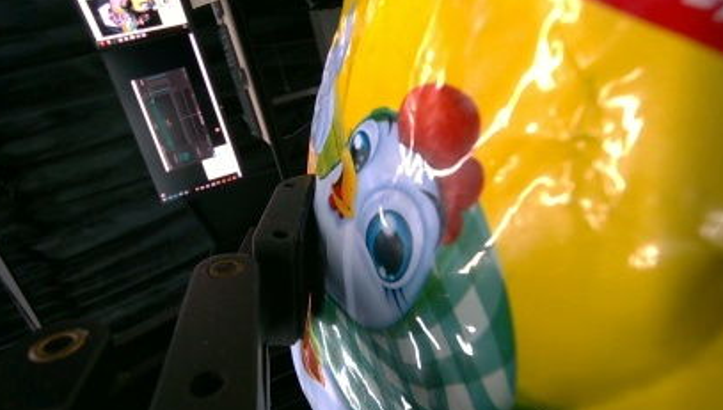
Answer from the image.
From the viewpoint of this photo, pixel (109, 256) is 2.221 metres away.
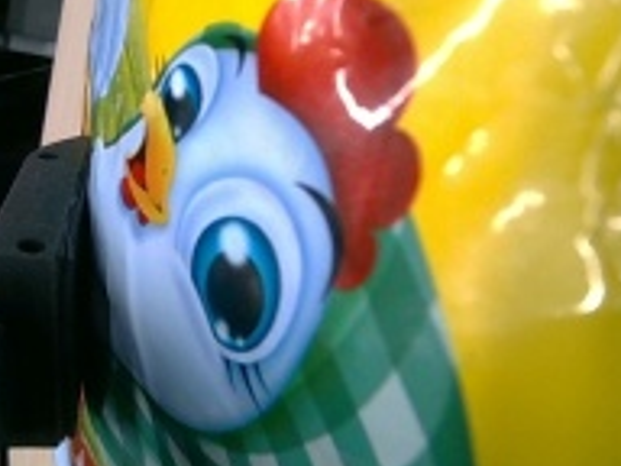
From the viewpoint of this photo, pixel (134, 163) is 0.080 metres away.
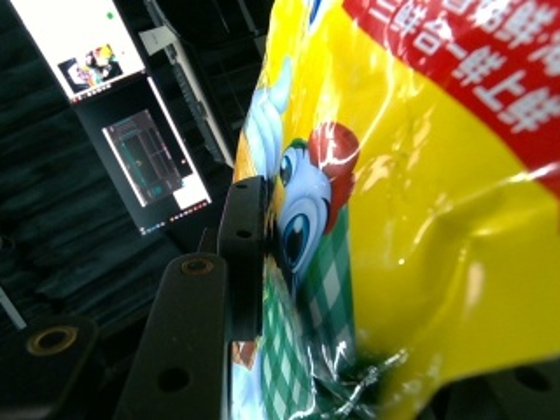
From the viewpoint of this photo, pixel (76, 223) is 2.286 metres away.
